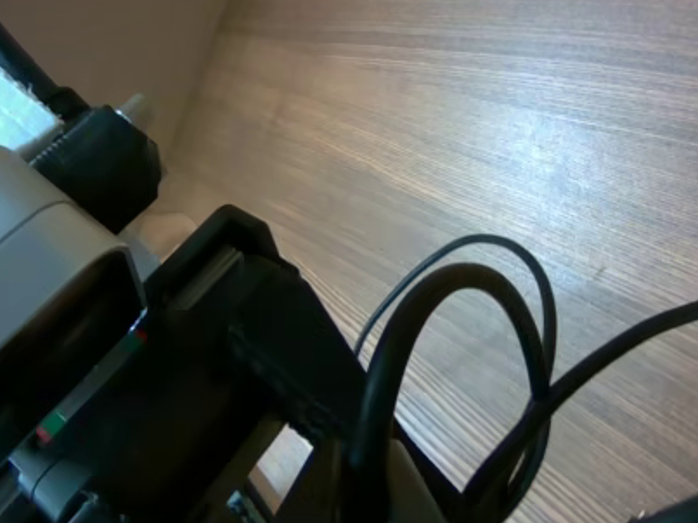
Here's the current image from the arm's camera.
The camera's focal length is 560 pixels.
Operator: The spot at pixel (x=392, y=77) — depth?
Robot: Estimated at 0.578 meters.
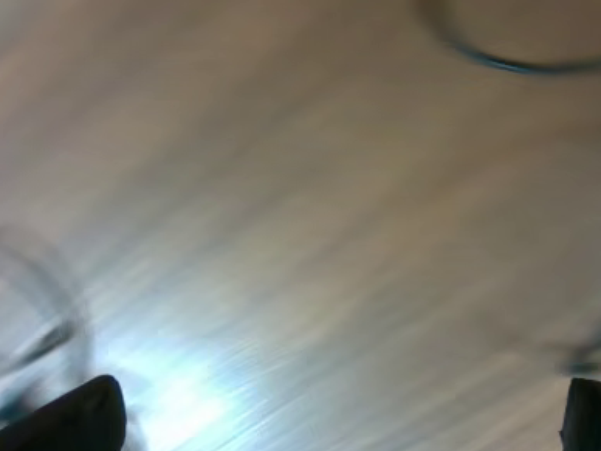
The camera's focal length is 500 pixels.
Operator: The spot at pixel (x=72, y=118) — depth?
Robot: Estimated at 0.457 meters.
